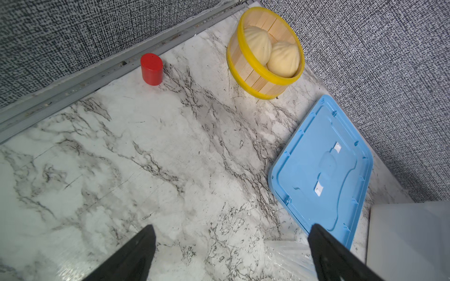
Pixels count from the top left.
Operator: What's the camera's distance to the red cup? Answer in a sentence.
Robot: The red cup is at a depth of 228 millimeters.
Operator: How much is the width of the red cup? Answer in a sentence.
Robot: The width of the red cup is 31 millimeters.
